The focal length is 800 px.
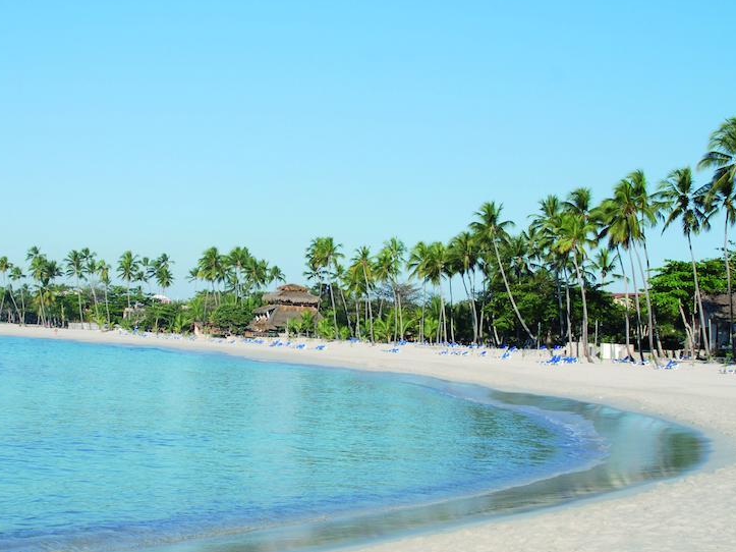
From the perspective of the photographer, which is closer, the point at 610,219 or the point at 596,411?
the point at 596,411

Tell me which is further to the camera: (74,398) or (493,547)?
(74,398)

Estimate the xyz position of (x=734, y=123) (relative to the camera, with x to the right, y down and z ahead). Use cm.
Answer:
(1768, -733, 3969)

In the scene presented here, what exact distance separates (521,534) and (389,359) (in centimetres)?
4315

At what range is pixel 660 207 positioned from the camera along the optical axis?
45382 millimetres

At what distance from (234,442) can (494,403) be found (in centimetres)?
1146

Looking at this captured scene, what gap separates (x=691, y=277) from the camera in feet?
163

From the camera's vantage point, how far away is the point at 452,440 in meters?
17.1

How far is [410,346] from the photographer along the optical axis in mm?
64640

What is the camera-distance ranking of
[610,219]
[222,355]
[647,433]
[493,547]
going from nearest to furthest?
1. [493,547]
2. [647,433]
3. [610,219]
4. [222,355]

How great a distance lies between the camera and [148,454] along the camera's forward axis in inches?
578

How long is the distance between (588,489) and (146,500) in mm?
6036

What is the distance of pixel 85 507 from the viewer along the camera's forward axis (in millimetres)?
10068

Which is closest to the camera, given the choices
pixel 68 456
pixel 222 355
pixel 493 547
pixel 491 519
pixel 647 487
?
pixel 493 547

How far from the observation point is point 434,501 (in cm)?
1067

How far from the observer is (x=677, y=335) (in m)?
54.6

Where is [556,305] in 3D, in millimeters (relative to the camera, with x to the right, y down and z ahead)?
(13278, 2070, 57117)

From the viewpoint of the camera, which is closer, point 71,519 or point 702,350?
point 71,519

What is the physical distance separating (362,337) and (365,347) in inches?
512

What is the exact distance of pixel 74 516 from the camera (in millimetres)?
9548

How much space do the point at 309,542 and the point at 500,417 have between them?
1420 centimetres

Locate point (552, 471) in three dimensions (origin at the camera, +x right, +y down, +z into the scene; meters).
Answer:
(2.98, 3.16, 13.04)

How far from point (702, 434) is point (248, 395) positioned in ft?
51.5
